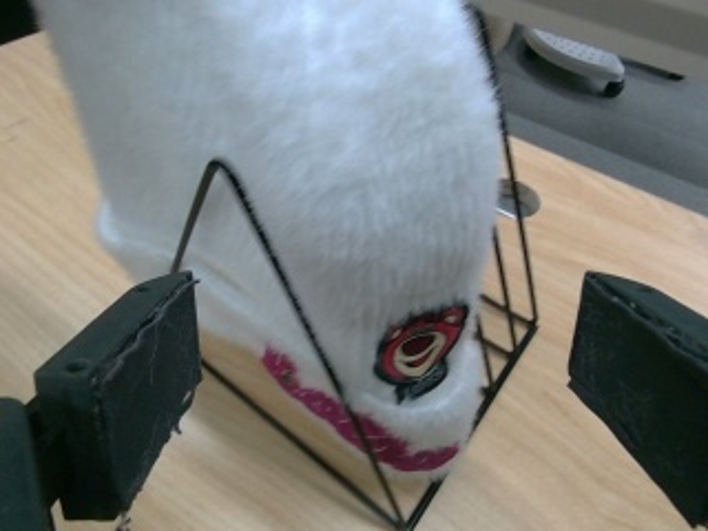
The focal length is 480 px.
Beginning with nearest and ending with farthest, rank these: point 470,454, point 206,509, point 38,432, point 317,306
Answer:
1. point 38,432
2. point 317,306
3. point 206,509
4. point 470,454

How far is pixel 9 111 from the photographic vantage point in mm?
441

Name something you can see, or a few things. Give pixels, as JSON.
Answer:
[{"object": "pink hem", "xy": [341, 425]}]

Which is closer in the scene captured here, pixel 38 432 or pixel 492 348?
pixel 38 432

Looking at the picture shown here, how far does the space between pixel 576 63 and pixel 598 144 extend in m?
0.360

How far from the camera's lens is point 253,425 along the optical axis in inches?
10.50

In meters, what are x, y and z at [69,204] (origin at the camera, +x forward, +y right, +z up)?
(0.369, -0.222, 0.048)

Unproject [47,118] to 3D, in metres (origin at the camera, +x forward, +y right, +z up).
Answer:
(0.438, -0.285, 0.137)

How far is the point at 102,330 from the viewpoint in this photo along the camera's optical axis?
7.3cm

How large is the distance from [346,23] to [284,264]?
7.2 cm

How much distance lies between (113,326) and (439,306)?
11.1 centimetres

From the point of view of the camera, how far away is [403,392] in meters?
0.189

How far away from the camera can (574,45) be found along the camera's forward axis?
165.0 cm

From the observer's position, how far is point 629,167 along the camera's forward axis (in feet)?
4.583

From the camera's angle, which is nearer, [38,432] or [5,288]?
[38,432]

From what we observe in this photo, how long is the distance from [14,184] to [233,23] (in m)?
0.349

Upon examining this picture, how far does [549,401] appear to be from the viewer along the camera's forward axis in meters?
0.288

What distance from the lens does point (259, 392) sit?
280 mm
